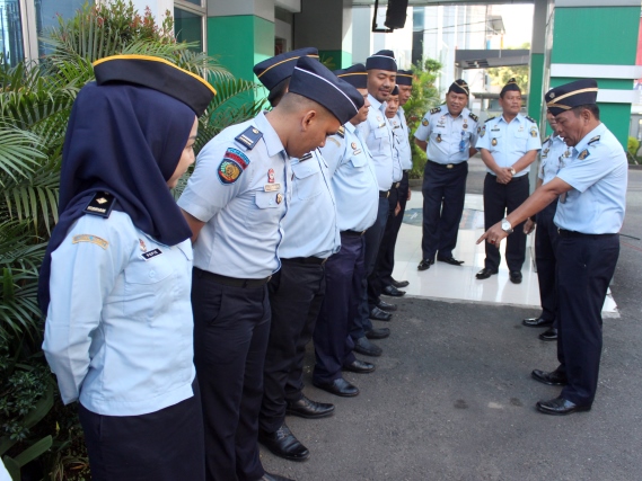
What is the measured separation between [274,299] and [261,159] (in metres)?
0.73

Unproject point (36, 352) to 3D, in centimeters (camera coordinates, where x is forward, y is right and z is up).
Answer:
(242, -113, -44)

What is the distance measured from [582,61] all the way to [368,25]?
363 inches

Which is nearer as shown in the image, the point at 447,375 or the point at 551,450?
the point at 551,450

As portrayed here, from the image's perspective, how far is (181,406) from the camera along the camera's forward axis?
168 cm

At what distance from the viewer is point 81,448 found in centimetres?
256

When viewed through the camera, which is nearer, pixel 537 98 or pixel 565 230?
pixel 565 230

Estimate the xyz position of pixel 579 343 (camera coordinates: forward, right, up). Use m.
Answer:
(3.40, 1.43, -0.57)

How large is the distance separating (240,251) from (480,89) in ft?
131

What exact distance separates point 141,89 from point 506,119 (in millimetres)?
5102

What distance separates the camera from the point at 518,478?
9.41 ft

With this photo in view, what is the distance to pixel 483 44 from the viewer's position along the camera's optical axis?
43.3 m

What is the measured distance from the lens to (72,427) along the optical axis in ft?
7.87

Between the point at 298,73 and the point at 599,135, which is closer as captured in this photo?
the point at 298,73

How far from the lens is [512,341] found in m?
4.54

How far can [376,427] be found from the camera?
3289 mm

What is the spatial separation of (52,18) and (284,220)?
3404mm

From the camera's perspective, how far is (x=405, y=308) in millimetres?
5210

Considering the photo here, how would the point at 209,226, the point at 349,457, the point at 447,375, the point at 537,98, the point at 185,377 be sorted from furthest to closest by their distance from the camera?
1. the point at 537,98
2. the point at 447,375
3. the point at 349,457
4. the point at 209,226
5. the point at 185,377

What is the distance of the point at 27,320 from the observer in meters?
2.26

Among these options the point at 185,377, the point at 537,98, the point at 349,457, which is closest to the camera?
the point at 185,377

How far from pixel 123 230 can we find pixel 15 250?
1.13 m

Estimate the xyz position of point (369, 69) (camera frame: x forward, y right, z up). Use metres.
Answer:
(4.33, 0.34, 1.22)
